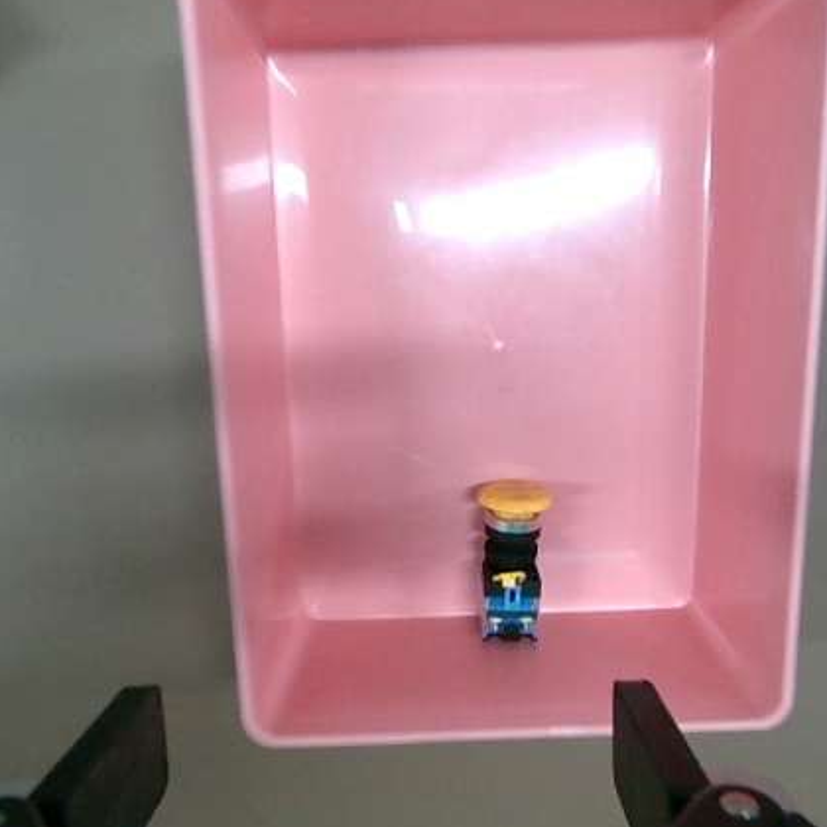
**Question:** Could you estimate how far the button located at [512, 564] is from the fingertips of the gripper (cm)?
**Answer:** around 23.4 centimetres

